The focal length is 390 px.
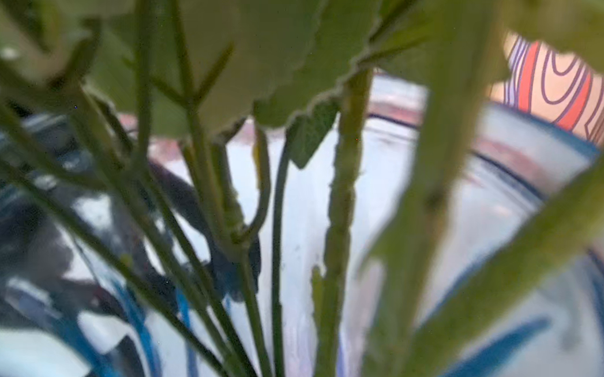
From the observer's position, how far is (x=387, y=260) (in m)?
0.076

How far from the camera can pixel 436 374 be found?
8.8 cm

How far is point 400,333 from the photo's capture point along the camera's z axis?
0.262 ft

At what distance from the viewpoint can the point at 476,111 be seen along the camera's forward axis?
0.200ft

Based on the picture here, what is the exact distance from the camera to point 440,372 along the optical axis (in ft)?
0.291
